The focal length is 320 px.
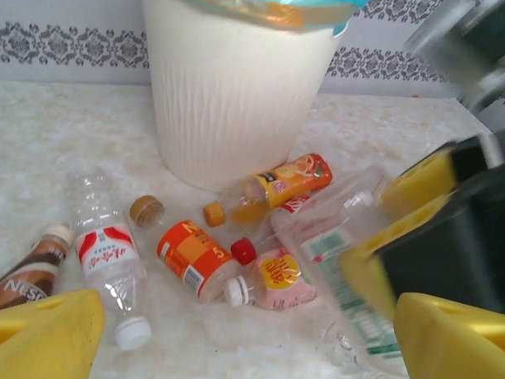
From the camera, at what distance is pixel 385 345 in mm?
162

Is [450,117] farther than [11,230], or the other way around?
[450,117]

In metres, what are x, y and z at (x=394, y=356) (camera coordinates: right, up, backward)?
(0.071, -0.084, -0.162)

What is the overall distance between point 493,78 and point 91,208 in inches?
14.51

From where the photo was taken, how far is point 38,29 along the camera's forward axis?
0.536 m

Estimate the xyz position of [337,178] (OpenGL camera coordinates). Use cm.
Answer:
(14.8, 1.9, -56.7)

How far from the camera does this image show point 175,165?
478 millimetres

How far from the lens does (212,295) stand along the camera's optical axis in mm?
351

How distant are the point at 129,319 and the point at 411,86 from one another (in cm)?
84.7

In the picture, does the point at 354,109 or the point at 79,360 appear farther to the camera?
the point at 354,109

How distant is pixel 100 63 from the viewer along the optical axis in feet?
1.980

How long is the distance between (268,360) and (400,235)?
0.277 m

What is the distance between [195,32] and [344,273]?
0.260 meters

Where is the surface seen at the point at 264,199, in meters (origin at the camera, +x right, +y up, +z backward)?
(0.016, -0.014, -0.434)

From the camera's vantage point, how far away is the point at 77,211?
358 millimetres

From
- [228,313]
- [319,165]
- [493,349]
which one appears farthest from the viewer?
[319,165]

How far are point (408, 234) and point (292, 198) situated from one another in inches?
13.12

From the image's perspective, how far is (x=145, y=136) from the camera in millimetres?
551

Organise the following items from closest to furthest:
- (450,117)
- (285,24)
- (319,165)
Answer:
(285,24), (319,165), (450,117)

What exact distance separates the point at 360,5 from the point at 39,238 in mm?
426

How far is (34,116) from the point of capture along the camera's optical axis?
21.08 inches

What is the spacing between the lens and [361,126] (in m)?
0.697

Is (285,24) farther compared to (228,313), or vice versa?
(228,313)
